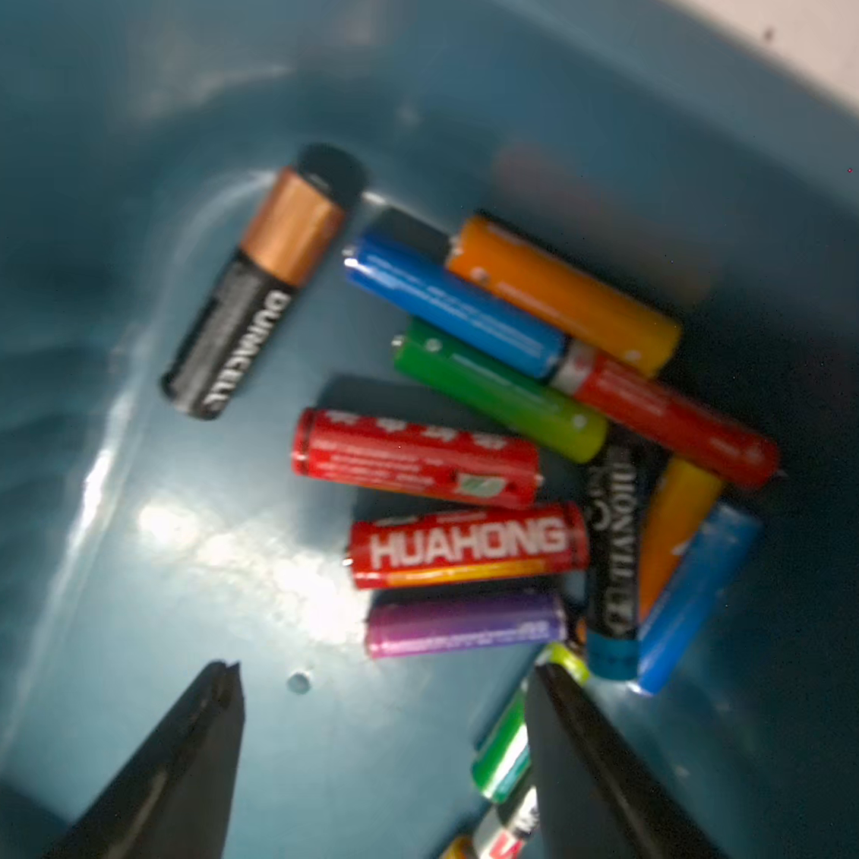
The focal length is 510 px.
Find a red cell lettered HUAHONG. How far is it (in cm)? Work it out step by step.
Position in the image: (464, 544)
Edges: (348, 557), (586, 535)
Size in the image = √((586 − 348)² + (557 − 535)²) = 239 px
Real size ≈ 4.8 cm
Depth = focal length × real size ÷ size in the image = 510 × 4.8 ÷ 239 = 10.2 cm
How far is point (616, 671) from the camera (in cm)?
10.1
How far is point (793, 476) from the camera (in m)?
0.096
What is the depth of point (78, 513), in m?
0.122
